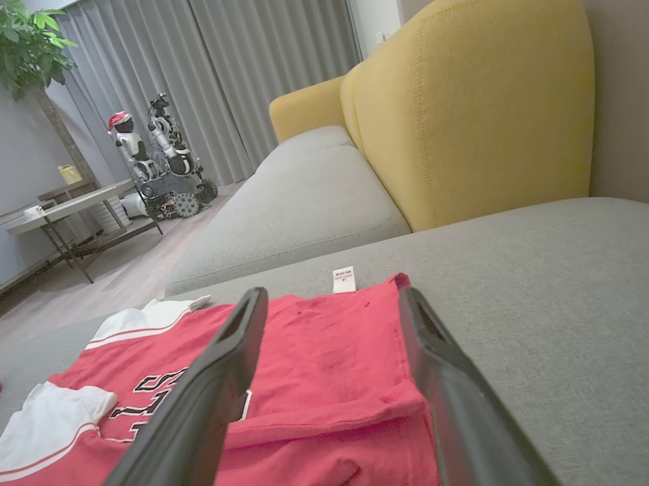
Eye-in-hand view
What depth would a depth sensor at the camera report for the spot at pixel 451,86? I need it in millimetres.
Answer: 525 millimetres, roughly.
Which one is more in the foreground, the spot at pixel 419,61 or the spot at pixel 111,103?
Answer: The spot at pixel 419,61.
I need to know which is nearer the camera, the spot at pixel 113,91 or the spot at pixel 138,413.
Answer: The spot at pixel 138,413 is in front.
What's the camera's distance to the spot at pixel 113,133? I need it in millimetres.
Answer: That's 3373 millimetres.
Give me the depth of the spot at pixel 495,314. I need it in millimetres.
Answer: Approximately 284 millimetres.
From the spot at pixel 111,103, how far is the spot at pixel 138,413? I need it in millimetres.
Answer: Around 4174 millimetres.
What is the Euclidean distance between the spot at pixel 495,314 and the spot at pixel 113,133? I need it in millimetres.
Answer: About 3975 millimetres.
